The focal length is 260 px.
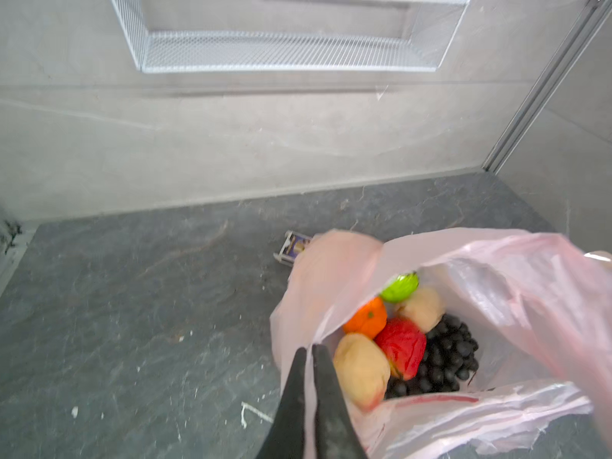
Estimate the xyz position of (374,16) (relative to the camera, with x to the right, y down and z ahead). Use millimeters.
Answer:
(117, -341, 422)

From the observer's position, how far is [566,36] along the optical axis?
54.9cm

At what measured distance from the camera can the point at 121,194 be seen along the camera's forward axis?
1.739 feet

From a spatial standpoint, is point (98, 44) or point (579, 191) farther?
point (579, 191)

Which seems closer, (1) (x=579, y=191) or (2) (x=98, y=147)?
(2) (x=98, y=147)

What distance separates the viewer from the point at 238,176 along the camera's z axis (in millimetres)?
572

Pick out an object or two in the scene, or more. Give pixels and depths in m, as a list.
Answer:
- small printed box (293,246): 0.491 m

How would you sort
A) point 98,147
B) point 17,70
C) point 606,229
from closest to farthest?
point 17,70 < point 98,147 < point 606,229

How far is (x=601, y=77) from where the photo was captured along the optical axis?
528mm

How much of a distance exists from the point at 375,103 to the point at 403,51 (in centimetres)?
12.8

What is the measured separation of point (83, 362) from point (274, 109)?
1.554 feet

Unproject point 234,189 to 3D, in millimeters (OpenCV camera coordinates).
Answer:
(-163, -88, 592)

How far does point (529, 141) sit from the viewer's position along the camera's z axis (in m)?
0.681

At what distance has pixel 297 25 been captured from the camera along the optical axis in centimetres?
40.4

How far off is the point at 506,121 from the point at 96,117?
93.5 centimetres

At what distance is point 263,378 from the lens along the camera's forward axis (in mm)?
369

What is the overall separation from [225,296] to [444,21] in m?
0.530

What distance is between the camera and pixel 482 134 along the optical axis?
0.687 m
